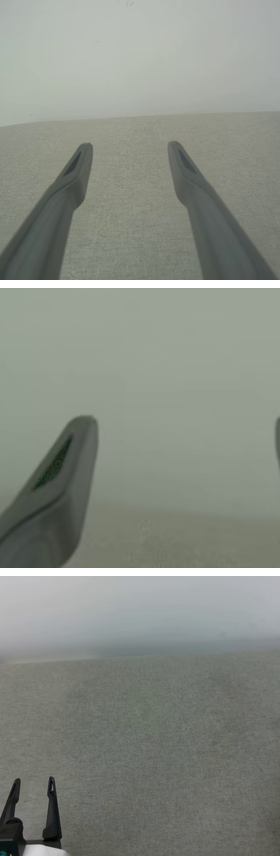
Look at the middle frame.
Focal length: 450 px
1. I want to know how far the point at (250,504) is from the camera. No need to be exact.
About 26 inches.
2. Given 10 inches, is the point at (125,402) nearer the camera than that?
No.
3. Estimate how far from the lens the point at (130,365) is. No need to be exact.
About 24 inches.
4. Estimate how far from the lens the point at (97,299) is. No need to be exact.
About 24 inches.
5. quick check: the point at (180,541) or the point at (33,373) closer to cam?
The point at (180,541).
